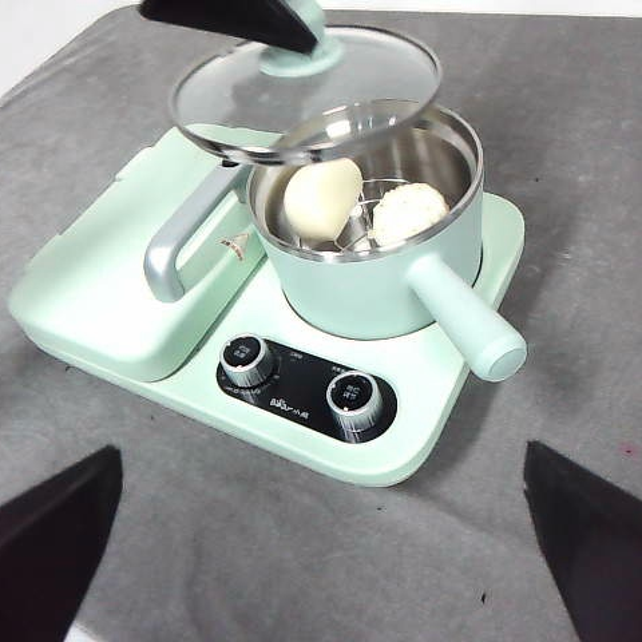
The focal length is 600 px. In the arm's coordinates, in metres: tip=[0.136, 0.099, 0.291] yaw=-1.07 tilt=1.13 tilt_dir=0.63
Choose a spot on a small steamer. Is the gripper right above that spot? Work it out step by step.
Small steamer: at (368, 261)
Where the gripper would land: below the picture
Offset right in the picture ≈ -0.009 m
Offset up in the picture ≈ 0.204 m
Picture right, in the arm's axes = (cos(yaw), sin(yaw)) = (cos(-1.07), sin(-1.07)) = (0.480, -0.877)
Picture up, in the arm's axes = (-sin(yaw), cos(yaw)) = (0.877, 0.480)
Move = offset right * picture right + offset up * picture up = -0.009 * (0.480, -0.877) + 0.204 * (0.877, 0.480) = (0.175, 0.106) m
Goal = tip + move = (0.136, 0.099) + (0.175, 0.106) = (0.311, 0.205) m
Distance to move = sqrt(0.175^2 + 0.106^2) = 0.205 m
Lined up (within 0.02 m)? 0.205 >= 0.02, so no
